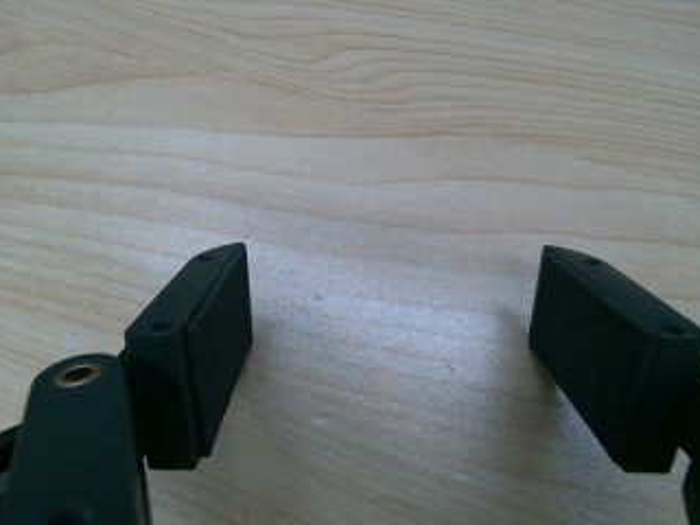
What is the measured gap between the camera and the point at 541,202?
0.121m

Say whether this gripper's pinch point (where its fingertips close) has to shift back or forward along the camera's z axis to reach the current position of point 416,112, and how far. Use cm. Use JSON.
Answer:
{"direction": "forward", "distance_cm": 2.3}

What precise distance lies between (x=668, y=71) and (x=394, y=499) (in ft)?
0.478

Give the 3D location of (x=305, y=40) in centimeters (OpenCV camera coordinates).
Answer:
(-1.4, -7.0, 15.0)

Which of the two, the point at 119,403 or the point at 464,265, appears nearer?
the point at 119,403

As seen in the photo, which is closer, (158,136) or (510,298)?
(510,298)

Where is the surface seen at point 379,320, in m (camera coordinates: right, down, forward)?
(0.007, 0.013, 0.107)

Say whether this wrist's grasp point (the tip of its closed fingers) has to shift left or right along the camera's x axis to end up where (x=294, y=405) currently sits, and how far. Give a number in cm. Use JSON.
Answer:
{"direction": "left", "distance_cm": 2.1}

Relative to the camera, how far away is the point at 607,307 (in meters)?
0.072

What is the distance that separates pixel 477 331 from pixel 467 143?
0.054 m

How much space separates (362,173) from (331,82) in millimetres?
36

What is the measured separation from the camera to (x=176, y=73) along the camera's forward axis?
5.67 inches

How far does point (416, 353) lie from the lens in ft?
0.338

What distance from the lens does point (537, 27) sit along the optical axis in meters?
0.153

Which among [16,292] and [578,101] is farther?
[578,101]

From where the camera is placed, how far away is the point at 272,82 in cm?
14.2

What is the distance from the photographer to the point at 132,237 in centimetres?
11.7

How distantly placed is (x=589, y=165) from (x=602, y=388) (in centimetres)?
7.4

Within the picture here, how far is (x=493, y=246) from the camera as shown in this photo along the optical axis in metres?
0.115

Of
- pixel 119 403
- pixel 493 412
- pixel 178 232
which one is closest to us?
pixel 119 403

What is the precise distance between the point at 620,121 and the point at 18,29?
7.45 inches

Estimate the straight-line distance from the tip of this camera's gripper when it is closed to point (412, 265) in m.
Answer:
0.009

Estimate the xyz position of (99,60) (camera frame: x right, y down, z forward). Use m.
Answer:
(-0.078, -0.063, 0.147)

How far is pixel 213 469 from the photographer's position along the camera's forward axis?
3.64 inches

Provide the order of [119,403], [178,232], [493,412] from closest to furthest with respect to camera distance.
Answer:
[119,403]
[493,412]
[178,232]

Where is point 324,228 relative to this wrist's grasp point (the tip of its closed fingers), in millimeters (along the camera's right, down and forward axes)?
(-16, -17, 5)
